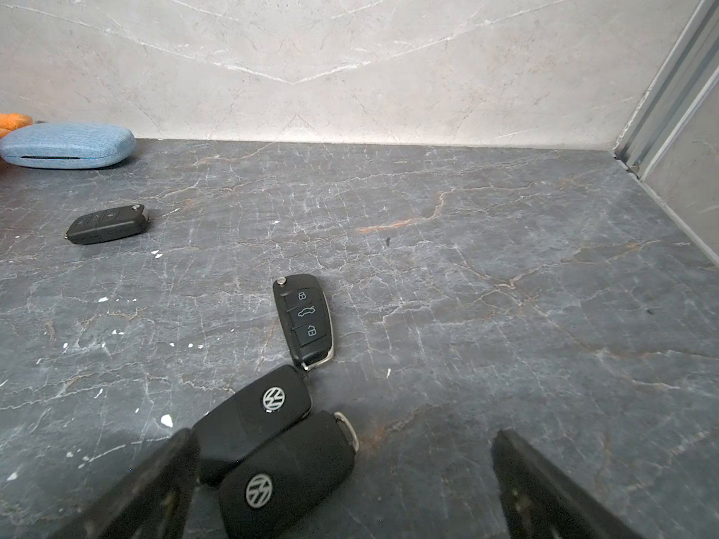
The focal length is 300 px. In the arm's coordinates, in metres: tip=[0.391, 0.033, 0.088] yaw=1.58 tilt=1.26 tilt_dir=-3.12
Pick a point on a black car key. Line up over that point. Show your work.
Black car key: at (295, 470)
Spot straight below the gripper: (354, 500)
Error right in the image ≈ -0.029 m
Error up in the image ≈ 0.008 m
Image right, in the arm's axes = (cos(yaw), sin(yaw)) = (cos(1.58), sin(1.58)) = (-0.009, 1.000)
Image up, in the arm's axes = (-sin(yaw), cos(yaw)) = (-1.000, -0.009)
Move = error right × image right + error up × image up = -0.029 × (-0.009, 1.000) + 0.008 × (-1.000, -0.009) = (-0.008, -0.029) m
Goal = tip + move = (0.391, 0.033) + (-0.008, -0.029) = (0.383, 0.004) m
Length of the move = √((-0.008)² + (-0.029)²) = 0.030 m
Lined up to begin with (within 0.02 m)? 0.030 ≥ 0.02, so no
